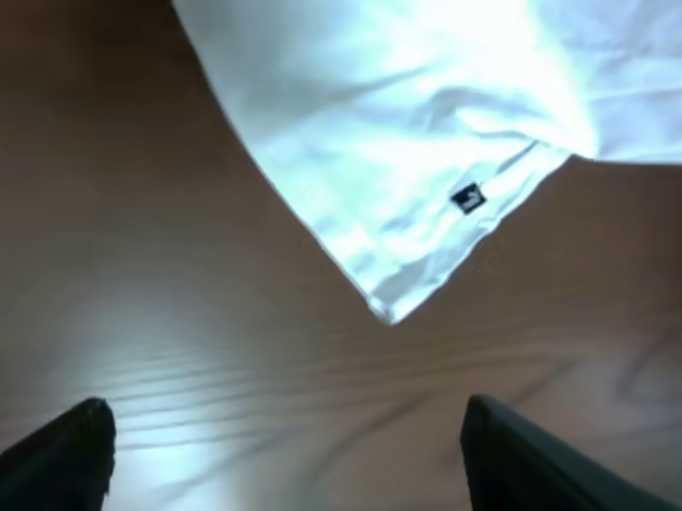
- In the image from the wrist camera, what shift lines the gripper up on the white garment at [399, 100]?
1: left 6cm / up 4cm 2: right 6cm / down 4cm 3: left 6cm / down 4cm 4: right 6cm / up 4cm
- 4: right 6cm / up 4cm
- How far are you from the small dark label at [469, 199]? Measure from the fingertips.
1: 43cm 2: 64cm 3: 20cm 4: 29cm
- 3: 20cm
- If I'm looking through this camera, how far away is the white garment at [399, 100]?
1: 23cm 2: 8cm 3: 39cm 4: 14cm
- 1: 23cm
